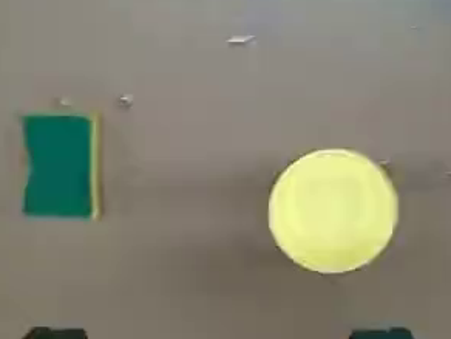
Query: If the robot turned its wrist camera as little as possible so that the yellow bowl at (334, 200) ended up dead centre, would it turn left or right?
Result: Right
Query: If an object at the centre and the green sponge were listed from left to right, would the green sponge be listed before or after the centre object?
Result: Before
